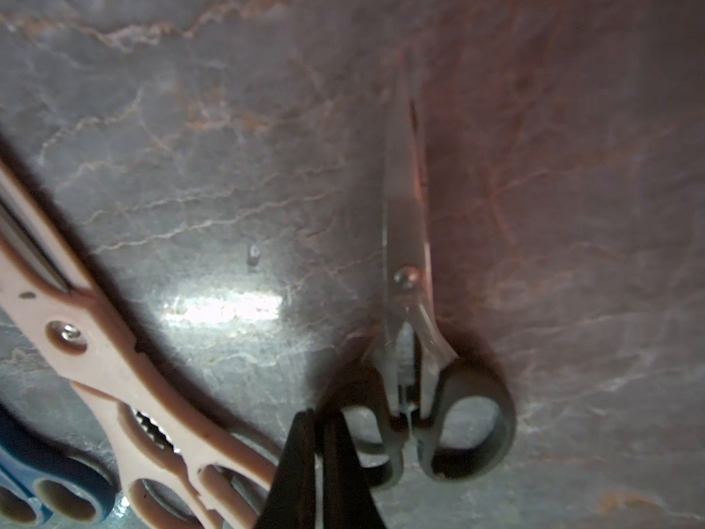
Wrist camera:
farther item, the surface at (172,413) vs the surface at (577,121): the surface at (172,413)
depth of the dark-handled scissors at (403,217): 74 mm
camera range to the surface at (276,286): 84 mm
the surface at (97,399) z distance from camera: 96 mm
